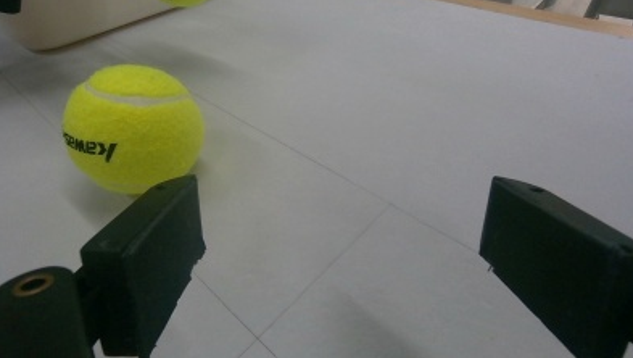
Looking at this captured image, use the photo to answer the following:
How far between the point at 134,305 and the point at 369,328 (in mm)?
99

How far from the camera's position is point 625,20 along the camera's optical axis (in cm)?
133.3

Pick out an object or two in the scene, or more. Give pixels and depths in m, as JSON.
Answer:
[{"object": "lettered ball", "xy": [132, 128], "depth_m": 0.156}]

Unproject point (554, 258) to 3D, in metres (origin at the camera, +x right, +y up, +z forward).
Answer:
(0.050, -0.017, 0.074)

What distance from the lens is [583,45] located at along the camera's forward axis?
0.309 m

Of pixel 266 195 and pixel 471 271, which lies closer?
pixel 471 271

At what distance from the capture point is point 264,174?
204 mm

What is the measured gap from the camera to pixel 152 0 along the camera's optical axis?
0.380m

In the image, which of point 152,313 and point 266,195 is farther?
point 266,195

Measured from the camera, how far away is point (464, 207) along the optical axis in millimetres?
183

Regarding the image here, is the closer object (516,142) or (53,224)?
(53,224)

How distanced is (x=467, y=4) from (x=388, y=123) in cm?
32.1

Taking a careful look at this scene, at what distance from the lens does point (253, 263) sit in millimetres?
162

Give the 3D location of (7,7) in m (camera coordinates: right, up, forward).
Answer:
(-0.231, 0.128, 0.254)

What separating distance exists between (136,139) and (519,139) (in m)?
0.219

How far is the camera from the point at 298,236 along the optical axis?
172 millimetres

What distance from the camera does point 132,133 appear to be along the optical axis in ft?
0.512

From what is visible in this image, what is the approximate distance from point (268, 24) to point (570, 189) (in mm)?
311
